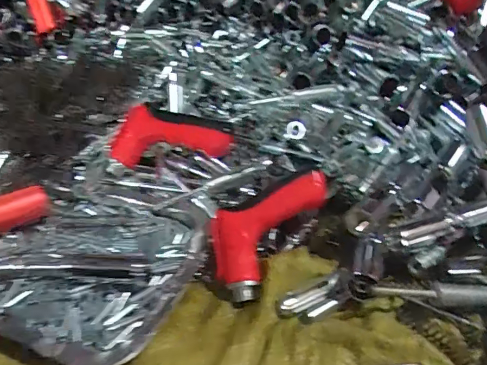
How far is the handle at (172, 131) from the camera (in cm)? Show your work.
Edge pixels: (110, 144), (232, 129)
True size ≈ 13.3 cm
Apparent size = sqrt((232 - 110)^2 + (144 - 129)^2) = 123 px
Focal length ≈ 420 px
Depth = focal length * true size / apparent size = 420 * 13.3 / 123 = 45.4 cm
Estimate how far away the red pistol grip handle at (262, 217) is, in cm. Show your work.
Edge pixels: (322, 172), (233, 301)
True size ≈ 14.3 cm
Apparent size = sqrt((322 - 233)^2 + (301 - 172)^2) = 157 px
Depth = focal length * true size / apparent size = 420 * 14.3 / 157 = 38.3 cm
